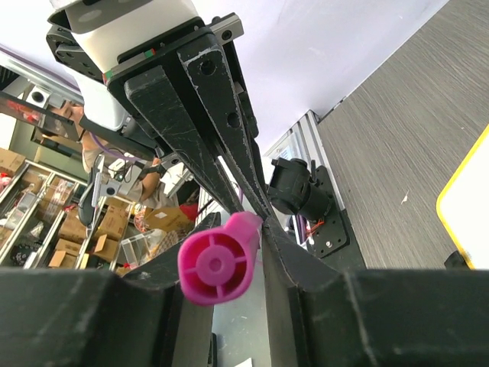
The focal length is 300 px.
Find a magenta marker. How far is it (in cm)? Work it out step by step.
Pixel: (218, 256)
Opposite edges: (210, 304), (222, 226)
Apparent span = sqrt((222 - 210)**2 + (304 - 226)**2) = 79 px
Physical span ~ 1.7 cm
Distance from the camera = focal length * physical span / apparent span = 300 * 1.7 / 79 = 6.5 cm
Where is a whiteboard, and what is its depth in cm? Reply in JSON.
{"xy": [462, 204], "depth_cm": 33.9}
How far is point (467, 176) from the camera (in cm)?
33.3
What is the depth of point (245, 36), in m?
0.638
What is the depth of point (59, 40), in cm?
23.6
